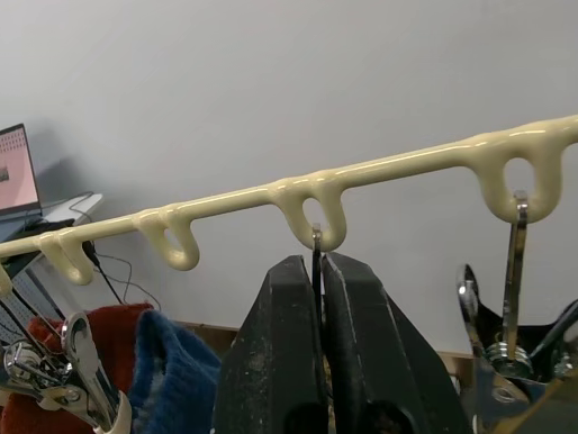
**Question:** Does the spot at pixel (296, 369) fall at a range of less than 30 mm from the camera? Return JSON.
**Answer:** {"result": false}

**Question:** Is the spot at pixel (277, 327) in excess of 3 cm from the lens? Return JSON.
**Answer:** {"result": true}

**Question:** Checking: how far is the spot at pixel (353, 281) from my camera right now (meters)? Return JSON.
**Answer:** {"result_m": 0.083}

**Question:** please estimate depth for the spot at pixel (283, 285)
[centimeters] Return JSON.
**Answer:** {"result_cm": 8.1}

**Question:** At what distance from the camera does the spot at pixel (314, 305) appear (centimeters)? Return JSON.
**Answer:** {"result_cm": 7.6}

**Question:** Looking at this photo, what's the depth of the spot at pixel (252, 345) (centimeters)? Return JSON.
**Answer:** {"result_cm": 7.0}

